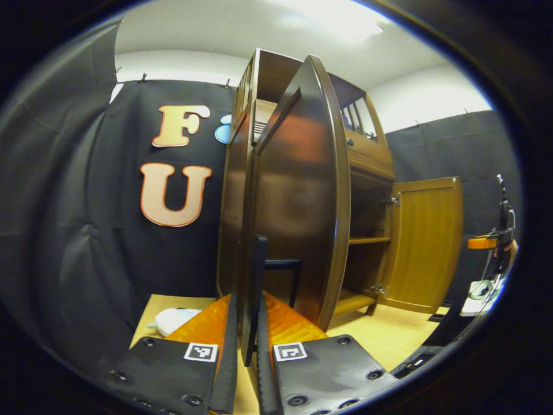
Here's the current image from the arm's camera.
How much is the distance from the spot at pixel (173, 162) to the spot at pixel (102, 293)?
[A] 47.4 cm [B] 27.9 cm [C] 16.4 cm [D] 80.5 cm
[D] 80.5 cm
The spot at pixel (386, 266) or the spot at pixel (190, 151): which one is farther away from the camera?
[A] the spot at pixel (190, 151) [B] the spot at pixel (386, 266)
[A] the spot at pixel (190, 151)
90 cm — is the spot at pixel (388, 287) closer than that to the camera?
[A] Yes [B] No
[A] Yes
Tell me how far into the scene the spot at pixel (102, 293) sits, measured from the camera.
[A] 32.5 cm [B] 46.0 cm
[B] 46.0 cm
Checking: how far is the spot at pixel (155, 329) from my camera right now?
[A] 33.5 cm [B] 20.4 cm [C] 54.9 cm
[A] 33.5 cm
